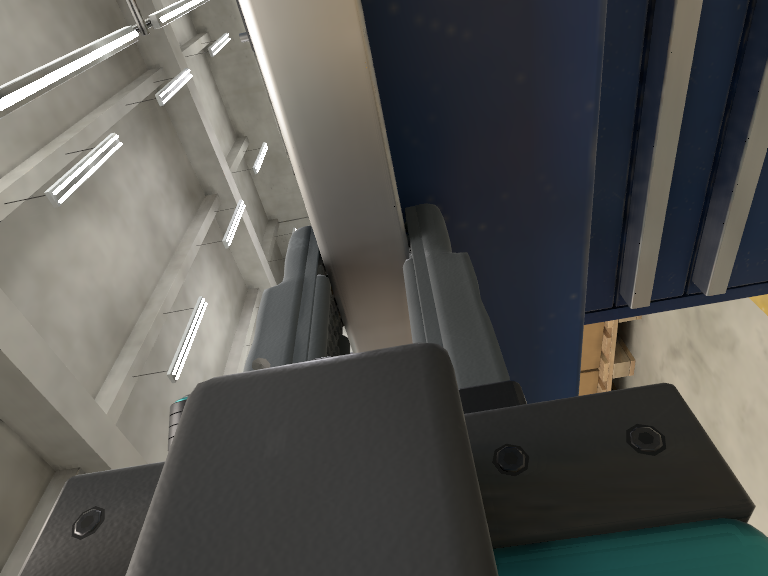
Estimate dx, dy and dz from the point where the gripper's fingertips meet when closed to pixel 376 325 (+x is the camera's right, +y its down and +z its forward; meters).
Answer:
(0.001, 0.023, -0.009)

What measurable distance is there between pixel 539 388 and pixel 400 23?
0.525ft

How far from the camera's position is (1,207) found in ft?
12.425

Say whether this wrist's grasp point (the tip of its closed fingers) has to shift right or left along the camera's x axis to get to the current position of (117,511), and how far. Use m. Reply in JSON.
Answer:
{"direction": "left", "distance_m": 0.035}

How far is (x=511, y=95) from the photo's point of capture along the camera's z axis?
0.143 metres

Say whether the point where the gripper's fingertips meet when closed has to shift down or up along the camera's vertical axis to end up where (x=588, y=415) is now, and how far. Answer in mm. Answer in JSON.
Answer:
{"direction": "down", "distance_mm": 29}

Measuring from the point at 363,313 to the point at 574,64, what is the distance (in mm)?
92

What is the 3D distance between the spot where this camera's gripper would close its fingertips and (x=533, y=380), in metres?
0.105

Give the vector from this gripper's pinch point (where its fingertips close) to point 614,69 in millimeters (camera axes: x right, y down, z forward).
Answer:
(231, -204, 328)

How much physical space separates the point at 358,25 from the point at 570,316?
0.140 metres

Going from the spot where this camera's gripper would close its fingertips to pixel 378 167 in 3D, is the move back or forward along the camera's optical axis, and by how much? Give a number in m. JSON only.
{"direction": "back", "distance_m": 0.039}

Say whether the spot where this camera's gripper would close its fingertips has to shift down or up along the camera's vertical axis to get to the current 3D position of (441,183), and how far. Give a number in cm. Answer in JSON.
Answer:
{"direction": "up", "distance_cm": 2.2}

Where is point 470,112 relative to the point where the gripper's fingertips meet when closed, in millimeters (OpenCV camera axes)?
(29, -40, -13)

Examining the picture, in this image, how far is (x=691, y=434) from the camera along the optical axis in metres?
0.064

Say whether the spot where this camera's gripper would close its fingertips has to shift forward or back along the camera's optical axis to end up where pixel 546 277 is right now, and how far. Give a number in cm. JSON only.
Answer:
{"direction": "forward", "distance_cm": 2.5}

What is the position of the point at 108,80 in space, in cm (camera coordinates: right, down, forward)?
(-332.7, -250.5, 595.1)

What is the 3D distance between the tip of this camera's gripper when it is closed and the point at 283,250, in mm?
12172

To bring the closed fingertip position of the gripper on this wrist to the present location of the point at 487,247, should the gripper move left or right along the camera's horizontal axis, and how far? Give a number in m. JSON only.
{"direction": "right", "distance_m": 0.040}

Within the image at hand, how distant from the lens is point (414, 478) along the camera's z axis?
1.70 inches

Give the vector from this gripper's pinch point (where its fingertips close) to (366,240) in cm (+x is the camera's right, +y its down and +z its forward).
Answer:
(-0.1, -0.1, -2.7)
